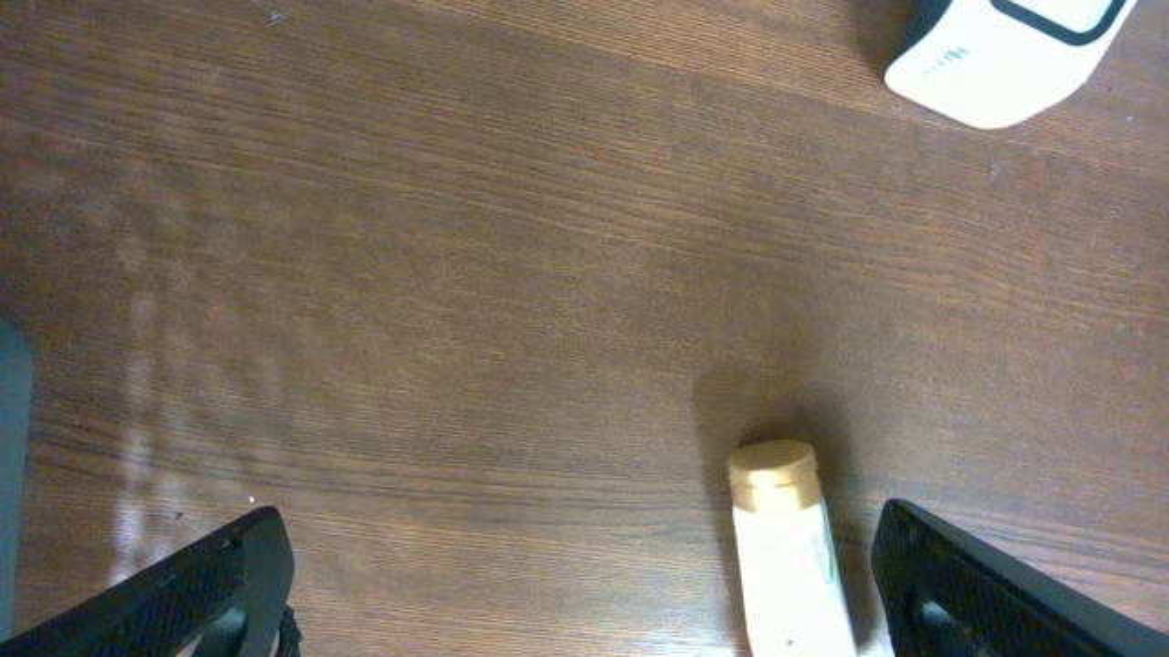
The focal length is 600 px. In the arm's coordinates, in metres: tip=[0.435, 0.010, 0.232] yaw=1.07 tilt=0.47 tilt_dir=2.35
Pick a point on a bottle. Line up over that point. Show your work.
Bottle: at (793, 594)
Spot straight below the gripper: (521, 387)
Gap right in the image ≈ 0.163 m
Gap up in the image ≈ -0.124 m
Image right, in the arm's axes = (cos(yaw), sin(yaw)) = (cos(1.07), sin(1.07)) = (0.480, 0.877)
Image up, in the arm's axes = (-sin(yaw), cos(yaw)) = (-0.877, 0.480)
Move = gap right × image right + gap up × image up = 0.163 × (0.480, 0.877) + (-0.124) × (-0.877, 0.480) = (0.187, 0.083) m
Target = tip + move = (0.435, 0.010) + (0.187, 0.083) = (0.622, 0.093) m
Distance to move = √(0.187² + 0.083²) = 0.205 m
Already lined up (within 0.02 m)? 0.205 ≥ 0.02, so no
